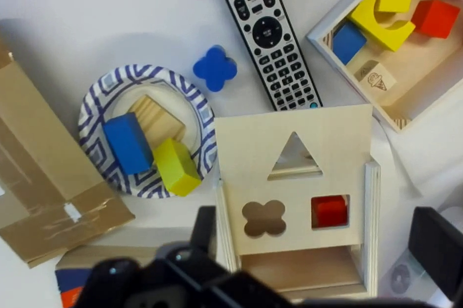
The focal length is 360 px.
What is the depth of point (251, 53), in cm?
36.7
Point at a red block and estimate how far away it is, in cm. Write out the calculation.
Position in the image: (331, 211)
Edge pixels: (313, 213), (346, 210)
Size in pixels = sqrt((346 - 313)^2 + (213 - 210)^2) = 33 px
Physical size ≈ 3.0 cm
Depth = focal length * physical size / size in pixels = 360 * 3.0 / 33 = 32.7 cm
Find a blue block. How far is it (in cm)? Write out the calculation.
Position in the image: (215, 69)
Edge pixels: (204, 80), (228, 56)
Size in pixels = sqrt((228 - 204)^2 + (80 - 56)^2) = 34 px
Physical size ≈ 3.2 cm
Depth = focal length * physical size / size in pixels = 360 * 3.2 / 34 = 33.9 cm
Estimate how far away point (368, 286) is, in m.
0.343
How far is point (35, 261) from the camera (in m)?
0.432
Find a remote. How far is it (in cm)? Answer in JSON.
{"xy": [278, 54], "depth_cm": 36.6}
